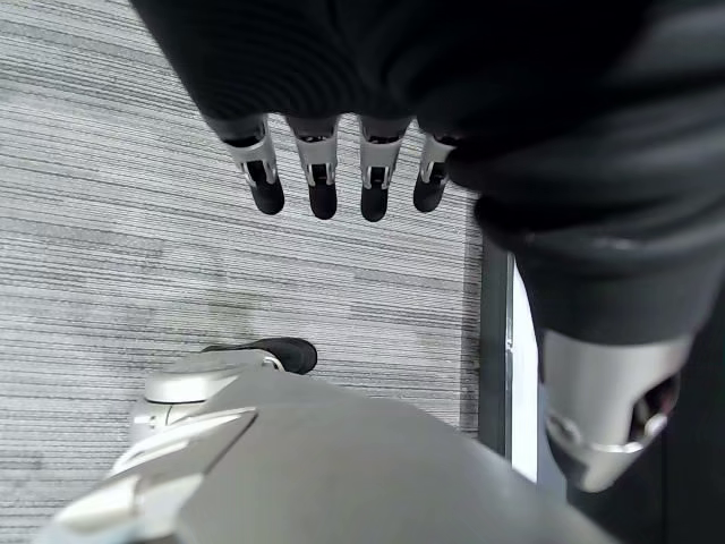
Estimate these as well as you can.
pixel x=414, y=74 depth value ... 5.8 cm
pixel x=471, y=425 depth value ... 70.6 cm
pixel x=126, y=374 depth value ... 52.1 cm
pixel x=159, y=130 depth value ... 57.0 cm
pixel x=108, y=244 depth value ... 53.2 cm
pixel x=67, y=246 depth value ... 51.5 cm
